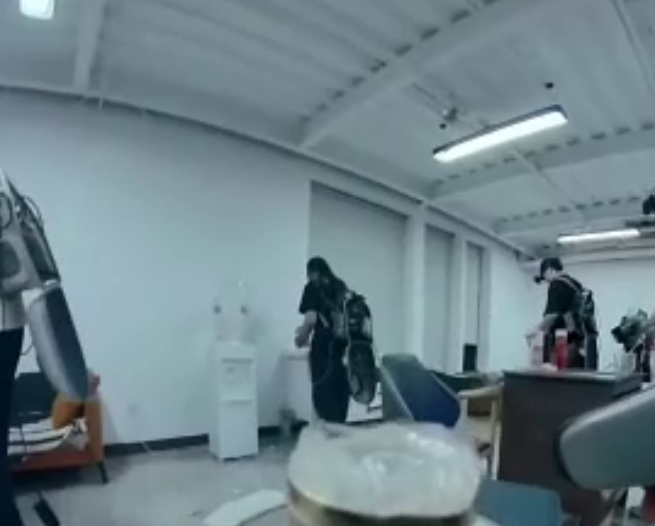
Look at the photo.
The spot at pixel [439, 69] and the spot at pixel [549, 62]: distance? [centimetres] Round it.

Around 78 cm, point to point.

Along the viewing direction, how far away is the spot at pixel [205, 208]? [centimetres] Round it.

Maybe 316 cm.

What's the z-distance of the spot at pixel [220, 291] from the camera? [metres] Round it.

Close to 2.66 m.

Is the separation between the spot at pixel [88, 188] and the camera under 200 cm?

no

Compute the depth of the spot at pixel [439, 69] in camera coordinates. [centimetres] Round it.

Depth: 269 cm.

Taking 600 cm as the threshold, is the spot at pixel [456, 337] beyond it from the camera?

no

